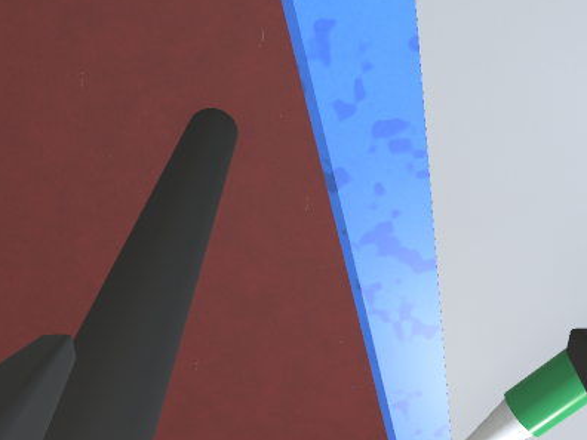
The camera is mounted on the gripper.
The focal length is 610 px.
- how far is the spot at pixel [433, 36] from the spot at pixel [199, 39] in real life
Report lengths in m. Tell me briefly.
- The spot at pixel [199, 39] and the spot at pixel [433, 36] are 0.962 meters apart.
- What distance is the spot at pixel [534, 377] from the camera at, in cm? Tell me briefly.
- The range from the camera to the spot at pixel [534, 377] is 13.0 centimeters.
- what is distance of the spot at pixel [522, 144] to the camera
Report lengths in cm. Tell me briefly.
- The spot at pixel [522, 144] is at a depth of 11.0 centimeters.
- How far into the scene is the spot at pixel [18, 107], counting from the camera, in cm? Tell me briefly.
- From where the picture was taken, the spot at pixel [18, 107] is about 106.5 centimeters away.
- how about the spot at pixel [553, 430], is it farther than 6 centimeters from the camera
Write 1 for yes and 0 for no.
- 1
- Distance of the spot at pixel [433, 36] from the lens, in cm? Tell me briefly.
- The spot at pixel [433, 36] has a depth from the camera of 10.2 centimeters.
